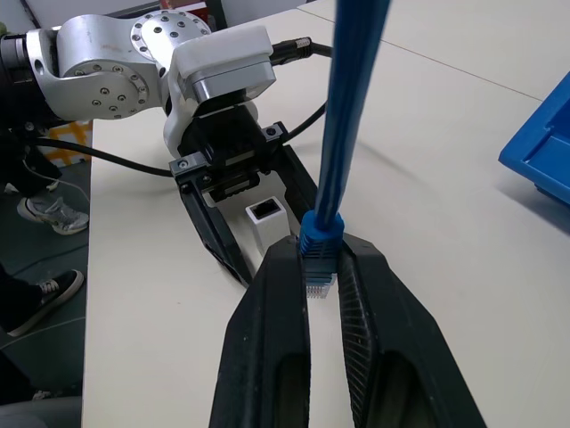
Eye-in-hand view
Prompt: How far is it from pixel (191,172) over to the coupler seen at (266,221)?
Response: Approximately 5.4 centimeters.

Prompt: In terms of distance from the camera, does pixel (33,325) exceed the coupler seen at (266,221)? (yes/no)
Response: Yes.

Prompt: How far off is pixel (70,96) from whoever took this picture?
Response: Around 23.7 centimeters.

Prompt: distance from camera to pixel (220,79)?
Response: The camera is 16.4 centimeters from pixel (220,79).

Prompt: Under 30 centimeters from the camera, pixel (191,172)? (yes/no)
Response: Yes.

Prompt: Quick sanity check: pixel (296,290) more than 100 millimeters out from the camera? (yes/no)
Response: No.

